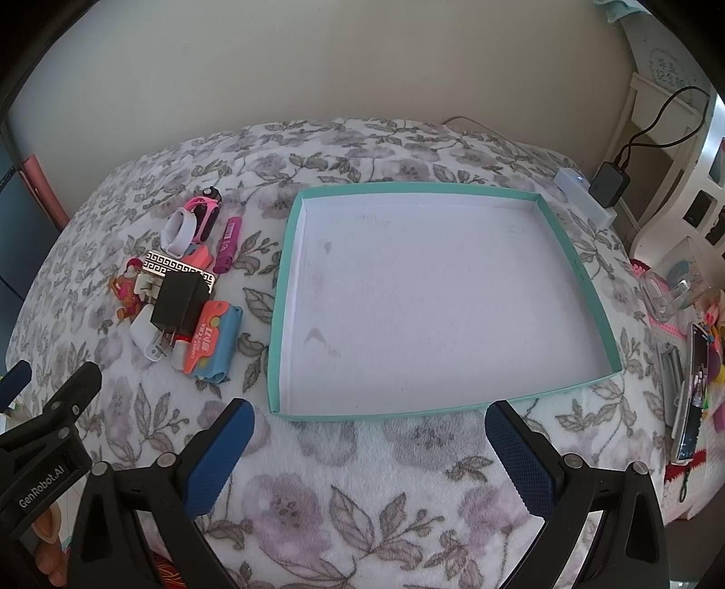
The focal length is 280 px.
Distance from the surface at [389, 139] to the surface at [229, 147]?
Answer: Just about 0.306 meters.
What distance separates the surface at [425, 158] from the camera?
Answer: About 0.350 meters.
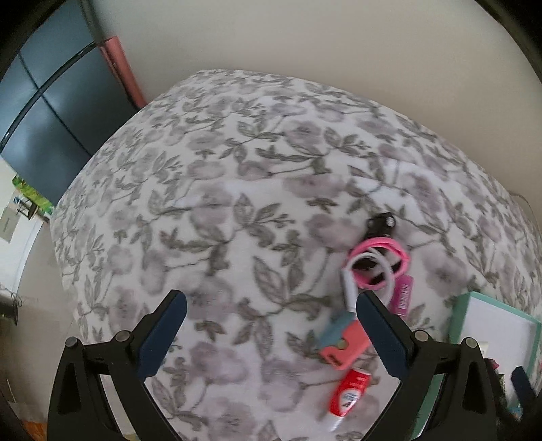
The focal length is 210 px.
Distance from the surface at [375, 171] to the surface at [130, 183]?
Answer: Just about 0.410 meters.
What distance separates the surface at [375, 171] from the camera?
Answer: About 0.258 meters.
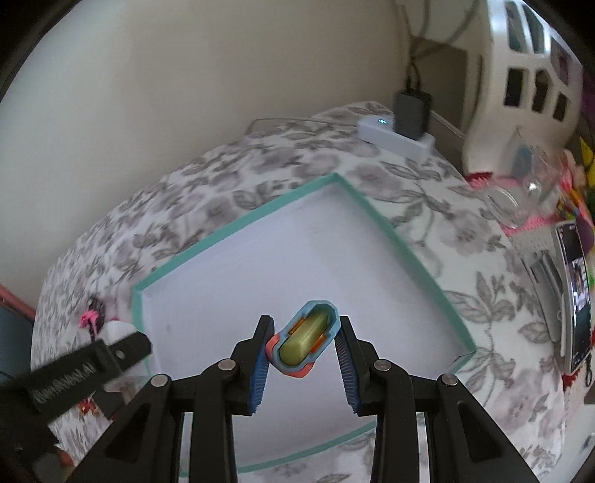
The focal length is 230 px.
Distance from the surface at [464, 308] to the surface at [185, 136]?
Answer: Just about 0.552 meters.
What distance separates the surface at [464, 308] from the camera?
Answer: About 0.170 meters.
